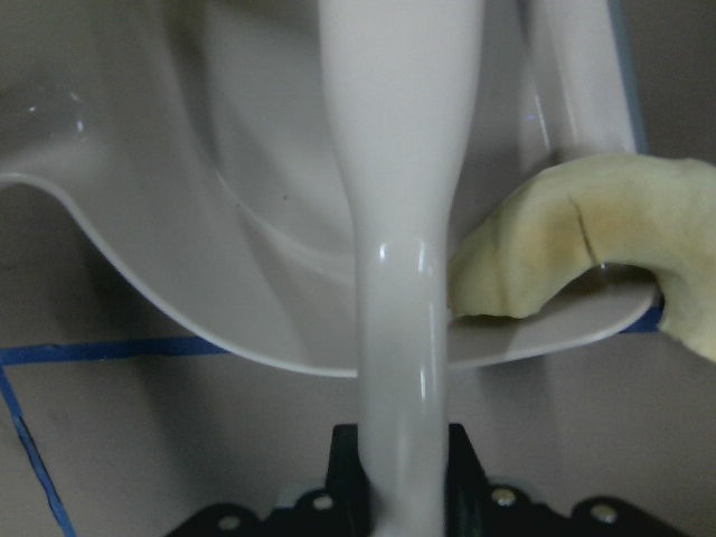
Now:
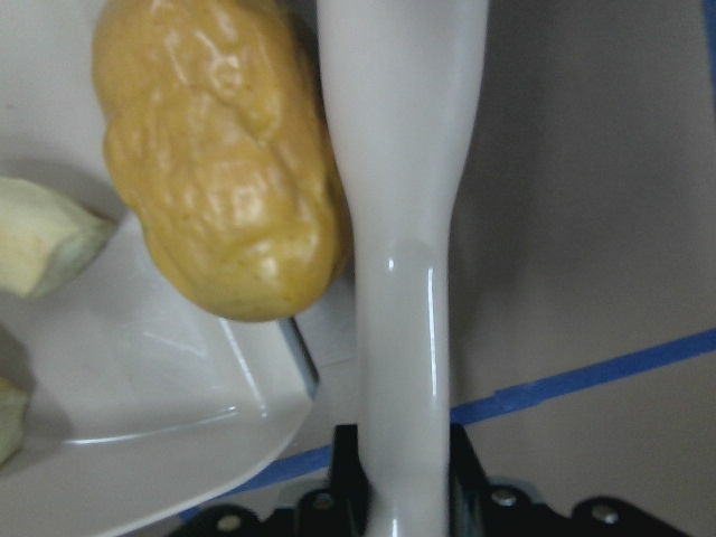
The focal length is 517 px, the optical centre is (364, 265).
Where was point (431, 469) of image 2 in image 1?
moved
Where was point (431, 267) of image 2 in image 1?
moved
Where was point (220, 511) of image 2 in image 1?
on the gripper
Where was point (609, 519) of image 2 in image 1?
on the gripper
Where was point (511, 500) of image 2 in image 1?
on the gripper
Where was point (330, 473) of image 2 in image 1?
on the gripper
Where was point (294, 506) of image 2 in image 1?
on the gripper
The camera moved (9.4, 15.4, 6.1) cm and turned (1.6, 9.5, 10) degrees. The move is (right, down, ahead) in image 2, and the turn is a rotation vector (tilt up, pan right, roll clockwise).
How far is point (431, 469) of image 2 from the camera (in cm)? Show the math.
Same point in image 1: it moved, so can't triangulate
Depth ~ 12.7 cm
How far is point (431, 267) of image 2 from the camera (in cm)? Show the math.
Same point in image 1: it moved, so can't triangulate
Depth ~ 12.7 cm
